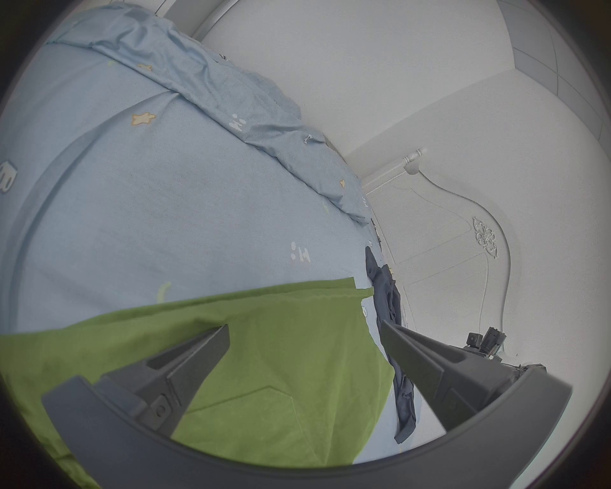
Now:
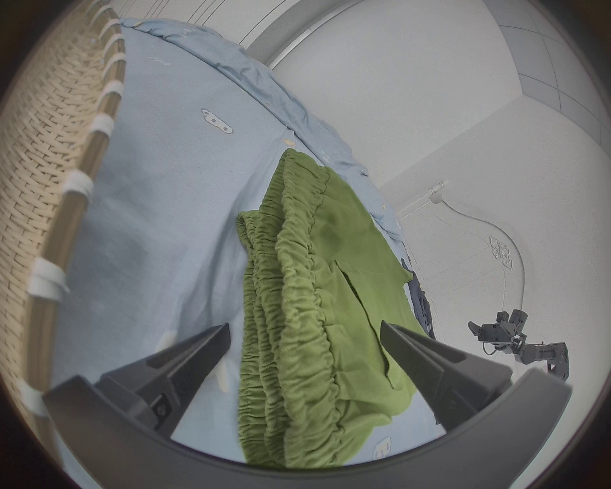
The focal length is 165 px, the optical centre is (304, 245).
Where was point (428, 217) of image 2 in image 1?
[402, 191]
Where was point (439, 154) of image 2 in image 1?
[417, 119]
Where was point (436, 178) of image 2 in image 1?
[412, 145]
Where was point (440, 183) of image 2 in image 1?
[417, 151]
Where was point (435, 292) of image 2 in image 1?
[408, 279]
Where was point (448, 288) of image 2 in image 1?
[423, 274]
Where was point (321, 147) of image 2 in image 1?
[230, 108]
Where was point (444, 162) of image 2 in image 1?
[422, 128]
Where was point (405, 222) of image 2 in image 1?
[375, 196]
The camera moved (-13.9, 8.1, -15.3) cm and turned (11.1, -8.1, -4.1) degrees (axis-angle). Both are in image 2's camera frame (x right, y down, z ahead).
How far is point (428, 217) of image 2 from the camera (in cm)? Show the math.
Same point in image 1: (402, 191)
Lens distortion: too large to triangulate
Estimated depth ≈ 103.3 cm
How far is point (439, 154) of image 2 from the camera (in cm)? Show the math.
Same point in image 1: (417, 119)
Lens distortion: too large to triangulate
Estimated depth ≈ 120.5 cm
